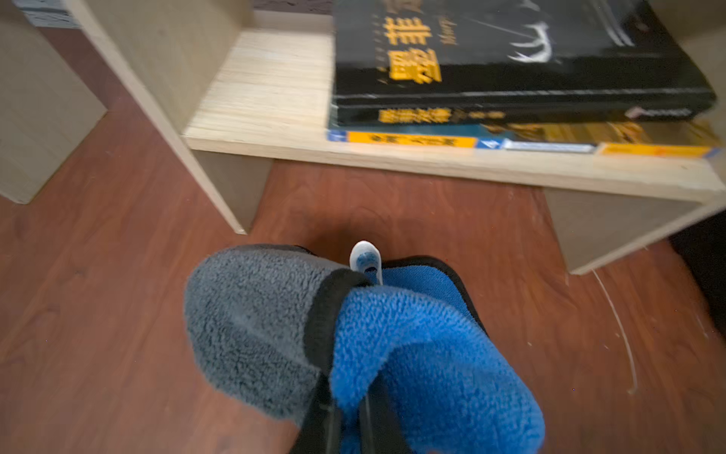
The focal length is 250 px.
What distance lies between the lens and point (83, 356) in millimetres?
202

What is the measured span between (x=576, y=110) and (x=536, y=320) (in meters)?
0.165

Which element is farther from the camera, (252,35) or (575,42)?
(252,35)

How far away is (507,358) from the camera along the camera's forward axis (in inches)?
8.47

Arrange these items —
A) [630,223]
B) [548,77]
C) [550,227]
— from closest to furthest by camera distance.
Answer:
[548,77] → [630,223] → [550,227]

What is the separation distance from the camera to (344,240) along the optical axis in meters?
0.260

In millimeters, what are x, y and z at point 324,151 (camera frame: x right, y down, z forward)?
(-24, -42, 153)

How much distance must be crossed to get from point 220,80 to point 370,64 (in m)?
0.110

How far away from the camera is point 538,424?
0.078m

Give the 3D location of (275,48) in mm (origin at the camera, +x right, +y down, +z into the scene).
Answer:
(-69, -131, 197)

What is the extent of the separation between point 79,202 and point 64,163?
0.233ft

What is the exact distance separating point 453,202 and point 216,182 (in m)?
0.235

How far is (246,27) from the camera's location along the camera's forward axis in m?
0.209

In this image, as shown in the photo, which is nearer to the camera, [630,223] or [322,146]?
[322,146]

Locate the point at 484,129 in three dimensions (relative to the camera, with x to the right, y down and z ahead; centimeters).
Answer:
(7.0, -5.3, 14.8)

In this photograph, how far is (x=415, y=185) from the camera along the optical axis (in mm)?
297

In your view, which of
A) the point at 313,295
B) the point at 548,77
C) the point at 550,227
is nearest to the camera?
the point at 313,295

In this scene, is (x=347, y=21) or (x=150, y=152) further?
(x=150, y=152)

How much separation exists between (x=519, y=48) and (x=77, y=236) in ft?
1.356

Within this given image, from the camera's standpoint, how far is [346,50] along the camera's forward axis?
14.9 cm

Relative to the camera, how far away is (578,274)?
0.254 metres

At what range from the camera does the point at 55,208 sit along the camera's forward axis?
0.265 metres

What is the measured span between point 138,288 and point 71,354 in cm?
6.2
